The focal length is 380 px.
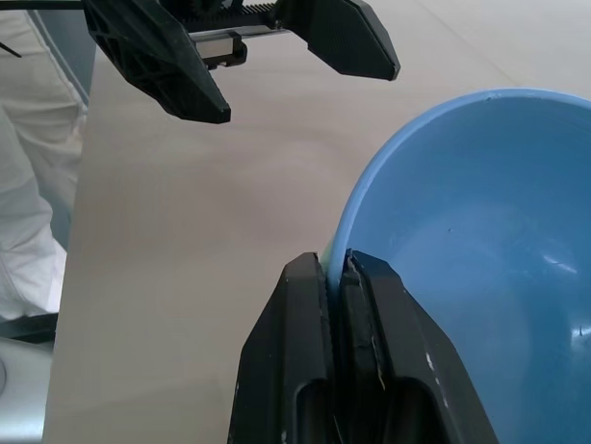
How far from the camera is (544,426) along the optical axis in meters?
0.122

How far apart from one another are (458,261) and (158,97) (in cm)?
11.7

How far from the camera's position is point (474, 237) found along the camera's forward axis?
13.2cm

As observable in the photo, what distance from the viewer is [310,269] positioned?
0.253 ft

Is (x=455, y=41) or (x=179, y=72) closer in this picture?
(x=179, y=72)

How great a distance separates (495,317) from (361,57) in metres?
0.122

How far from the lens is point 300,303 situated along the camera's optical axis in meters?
0.068

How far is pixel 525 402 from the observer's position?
0.125 meters

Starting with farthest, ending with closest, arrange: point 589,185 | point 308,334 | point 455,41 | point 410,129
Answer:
point 455,41 > point 589,185 > point 410,129 > point 308,334

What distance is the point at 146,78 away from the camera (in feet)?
0.405

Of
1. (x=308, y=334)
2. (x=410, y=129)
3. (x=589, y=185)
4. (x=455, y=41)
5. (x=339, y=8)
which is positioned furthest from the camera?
(x=455, y=41)

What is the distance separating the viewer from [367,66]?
0.565 ft

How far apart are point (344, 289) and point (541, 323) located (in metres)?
0.102

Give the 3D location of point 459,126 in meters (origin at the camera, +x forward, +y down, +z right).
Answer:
(0.099, -0.025, 0.043)

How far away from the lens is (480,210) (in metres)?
0.130

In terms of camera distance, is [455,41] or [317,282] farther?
[455,41]

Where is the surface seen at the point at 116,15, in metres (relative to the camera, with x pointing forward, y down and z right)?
(0.119, -0.066, -0.057)

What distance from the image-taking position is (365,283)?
0.242ft

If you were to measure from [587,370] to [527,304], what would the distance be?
1.10 inches

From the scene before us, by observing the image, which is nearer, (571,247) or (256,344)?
(256,344)

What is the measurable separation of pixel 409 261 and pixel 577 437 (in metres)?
0.078

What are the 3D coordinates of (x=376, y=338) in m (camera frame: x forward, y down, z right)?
(0.064, 0.020, 0.014)

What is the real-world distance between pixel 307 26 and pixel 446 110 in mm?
117
